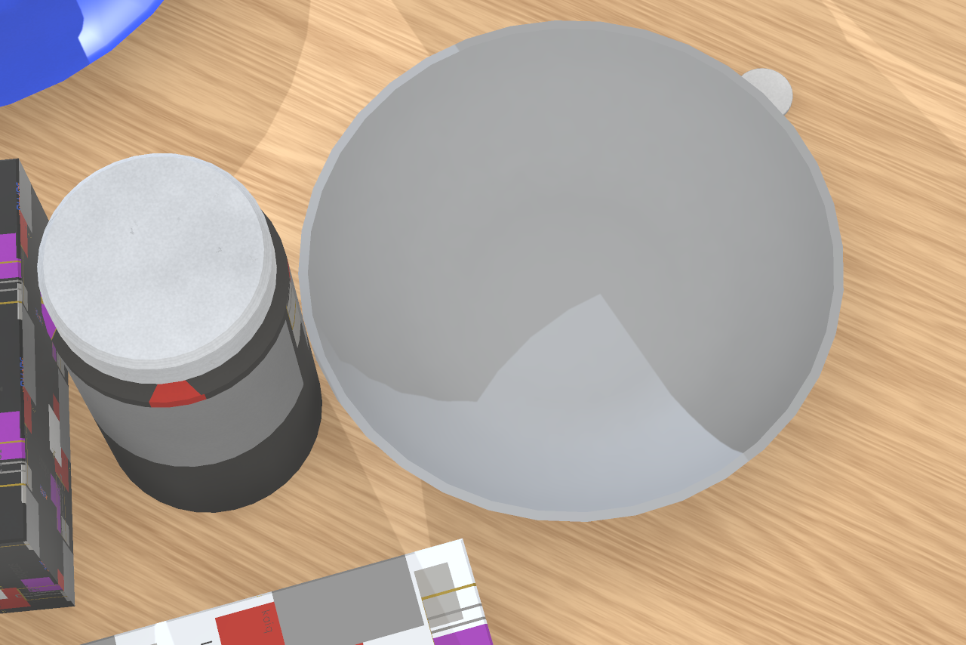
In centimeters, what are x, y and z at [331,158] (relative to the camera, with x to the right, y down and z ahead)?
(-4.8, -5.2, 72.9)

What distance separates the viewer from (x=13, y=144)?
775mm

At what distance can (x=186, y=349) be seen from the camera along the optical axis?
609mm

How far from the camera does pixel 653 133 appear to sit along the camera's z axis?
2.478 feet

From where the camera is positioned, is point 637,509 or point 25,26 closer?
point 637,509

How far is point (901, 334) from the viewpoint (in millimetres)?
741

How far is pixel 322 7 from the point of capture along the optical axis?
79.1 centimetres

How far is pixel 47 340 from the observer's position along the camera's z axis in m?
0.710

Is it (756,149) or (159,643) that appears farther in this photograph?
(756,149)

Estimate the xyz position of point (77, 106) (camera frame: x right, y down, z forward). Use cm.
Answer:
(-13.7, -7.3, 77.9)

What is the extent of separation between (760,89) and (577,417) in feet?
0.434

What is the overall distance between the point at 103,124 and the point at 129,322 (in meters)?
0.180

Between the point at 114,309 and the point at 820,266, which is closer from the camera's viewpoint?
the point at 114,309

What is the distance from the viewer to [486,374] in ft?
2.413

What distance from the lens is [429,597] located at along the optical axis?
2.216ft

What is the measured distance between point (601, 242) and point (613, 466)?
0.262 ft

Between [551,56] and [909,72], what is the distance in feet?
0.407
